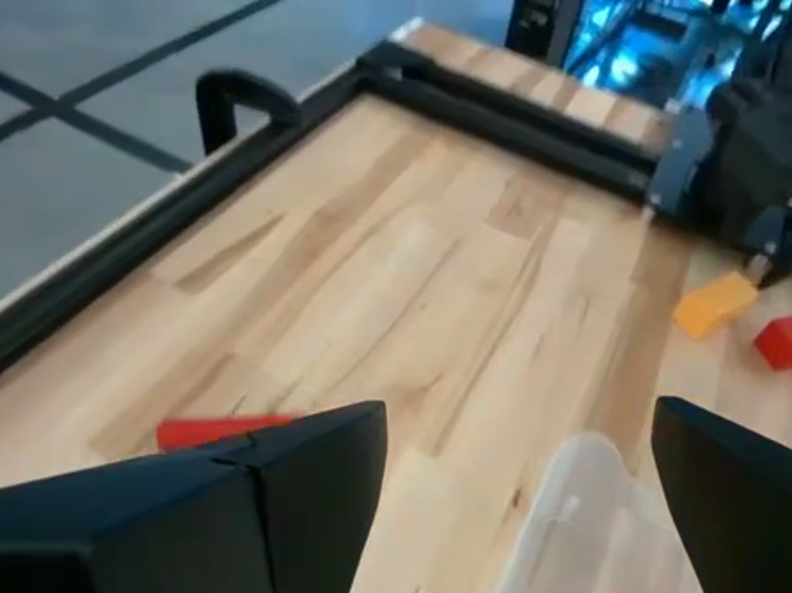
Q1. If you removed whichever of the orange-yellow block at (711, 304) or the red wedge block at (182, 432) is further right in the image, which would remain?
A1. The red wedge block

Q2. For the quickest grab of the red cube at (789, 343), should the gripper parked at the right or left edge of the picture be used?
A2. Right

Q3. If every pixel's x is replaced by image width minus x, does the red cube at (789, 343) then sit to the left or right of the red wedge block at (182, 432)?
A3. Left

Q4. Would the orange-yellow block at (711, 304) have a smaller row number than the red wedge block at (182, 432) in an image array where row 0 is the top?
A4. Yes

